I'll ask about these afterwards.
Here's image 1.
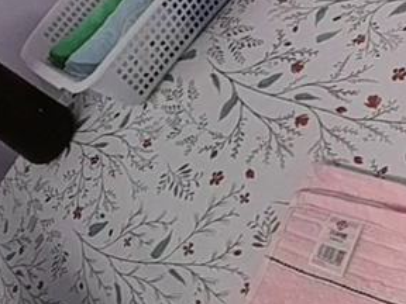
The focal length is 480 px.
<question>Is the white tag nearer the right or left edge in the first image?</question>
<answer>Right.</answer>
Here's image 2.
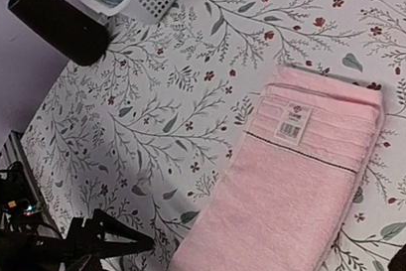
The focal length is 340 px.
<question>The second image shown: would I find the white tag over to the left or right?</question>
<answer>Right.</answer>
